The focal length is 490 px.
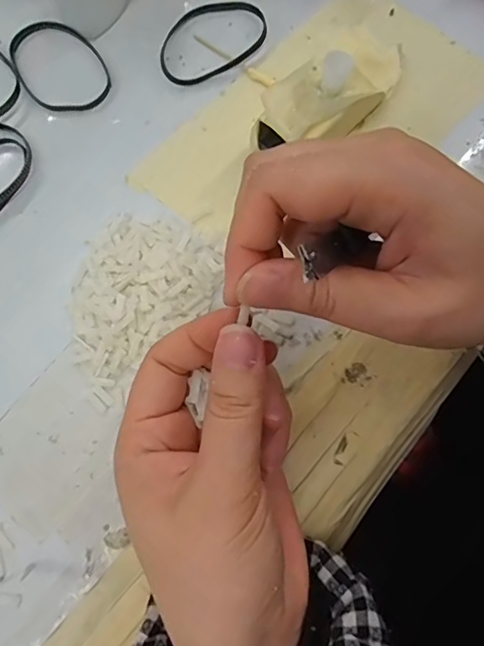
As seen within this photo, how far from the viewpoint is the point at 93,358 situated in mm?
242

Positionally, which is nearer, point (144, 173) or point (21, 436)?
point (21, 436)

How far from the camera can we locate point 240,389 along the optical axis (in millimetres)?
168

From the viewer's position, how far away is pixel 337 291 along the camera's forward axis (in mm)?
161

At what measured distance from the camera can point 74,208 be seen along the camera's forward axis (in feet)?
0.86

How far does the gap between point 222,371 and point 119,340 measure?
8.7 centimetres

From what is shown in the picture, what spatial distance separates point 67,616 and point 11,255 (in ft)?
0.57

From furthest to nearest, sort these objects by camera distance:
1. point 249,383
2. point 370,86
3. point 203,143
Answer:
point 203,143, point 370,86, point 249,383

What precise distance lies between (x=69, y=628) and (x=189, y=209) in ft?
0.68

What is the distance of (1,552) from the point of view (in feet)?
0.74

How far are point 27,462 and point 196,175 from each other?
0.17 meters

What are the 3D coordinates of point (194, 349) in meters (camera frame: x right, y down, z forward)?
(-0.018, 0.010, 0.189)

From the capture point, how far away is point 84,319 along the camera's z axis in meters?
0.24

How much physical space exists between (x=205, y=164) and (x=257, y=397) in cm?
15.6

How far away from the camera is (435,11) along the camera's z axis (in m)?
0.31

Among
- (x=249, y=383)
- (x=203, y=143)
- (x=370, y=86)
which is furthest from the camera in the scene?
(x=203, y=143)

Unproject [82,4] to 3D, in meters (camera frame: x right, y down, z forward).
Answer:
(-0.092, -0.183, 0.273)

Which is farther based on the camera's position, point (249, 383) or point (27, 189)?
point (27, 189)

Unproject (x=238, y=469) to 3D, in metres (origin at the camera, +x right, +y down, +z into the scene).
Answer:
(-0.001, 0.047, 0.162)

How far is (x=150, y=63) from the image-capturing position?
285 mm

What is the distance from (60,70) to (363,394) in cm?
25.1

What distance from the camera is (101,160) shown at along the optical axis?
0.886ft

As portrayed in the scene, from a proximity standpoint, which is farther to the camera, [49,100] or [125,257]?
[49,100]
